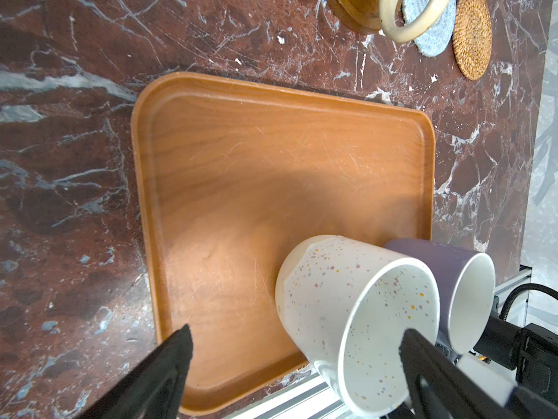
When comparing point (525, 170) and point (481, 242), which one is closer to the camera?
point (481, 242)

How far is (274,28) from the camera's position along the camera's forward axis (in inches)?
7.28

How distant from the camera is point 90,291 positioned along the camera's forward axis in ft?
0.49

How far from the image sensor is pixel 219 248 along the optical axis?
0.18 m

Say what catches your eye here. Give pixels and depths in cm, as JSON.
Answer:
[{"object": "orange-brown tray", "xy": [269, 163], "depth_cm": 19.1}, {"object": "speckled white cup", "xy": [324, 289], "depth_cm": 14.8}, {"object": "lavender cup", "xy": [443, 254], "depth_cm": 20.6}]

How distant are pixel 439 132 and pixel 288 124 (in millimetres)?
235

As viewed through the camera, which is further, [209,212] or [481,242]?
[481,242]

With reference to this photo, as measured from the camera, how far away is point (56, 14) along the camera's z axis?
0.13 metres

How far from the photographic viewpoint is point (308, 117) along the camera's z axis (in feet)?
0.67

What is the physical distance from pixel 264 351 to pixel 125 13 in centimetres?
24.3

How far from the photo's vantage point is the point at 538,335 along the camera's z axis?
29.6cm

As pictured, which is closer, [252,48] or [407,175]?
[252,48]

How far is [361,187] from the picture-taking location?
0.24 m

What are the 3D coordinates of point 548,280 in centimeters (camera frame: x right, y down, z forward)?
(63.6, 15.6, 50.9)

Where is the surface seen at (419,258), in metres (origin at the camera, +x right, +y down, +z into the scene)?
(0.136, 0.044, 0.218)

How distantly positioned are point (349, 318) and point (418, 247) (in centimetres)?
15.1

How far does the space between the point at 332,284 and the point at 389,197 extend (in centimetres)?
15.9

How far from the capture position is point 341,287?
5.51 inches
